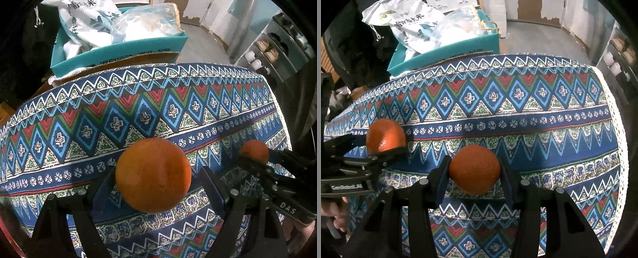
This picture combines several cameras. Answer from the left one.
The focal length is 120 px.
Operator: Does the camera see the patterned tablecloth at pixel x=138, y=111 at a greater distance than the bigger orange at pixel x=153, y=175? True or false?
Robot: true
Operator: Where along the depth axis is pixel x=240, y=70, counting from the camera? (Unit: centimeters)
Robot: Roughly 20.1 cm.
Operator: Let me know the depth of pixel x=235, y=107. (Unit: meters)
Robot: The depth is 0.187 m.
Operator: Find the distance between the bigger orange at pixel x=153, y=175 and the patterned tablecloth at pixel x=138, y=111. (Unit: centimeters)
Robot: Around 8.2 cm.
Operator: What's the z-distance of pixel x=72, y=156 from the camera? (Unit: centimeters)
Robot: 11.0 cm.
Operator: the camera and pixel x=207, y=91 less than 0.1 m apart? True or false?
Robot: false
